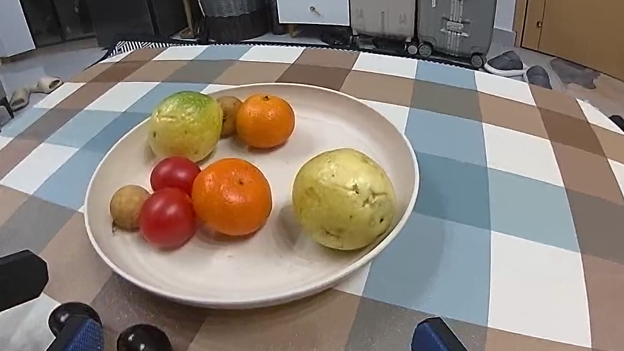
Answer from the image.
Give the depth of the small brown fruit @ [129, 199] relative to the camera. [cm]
~20.7 centimeters.

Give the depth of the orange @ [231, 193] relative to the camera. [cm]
~17.5 centimeters.

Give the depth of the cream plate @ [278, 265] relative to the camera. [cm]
~17.7 centimeters.

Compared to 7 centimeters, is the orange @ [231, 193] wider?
No.

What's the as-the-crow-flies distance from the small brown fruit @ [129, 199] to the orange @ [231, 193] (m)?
~0.069 meters.

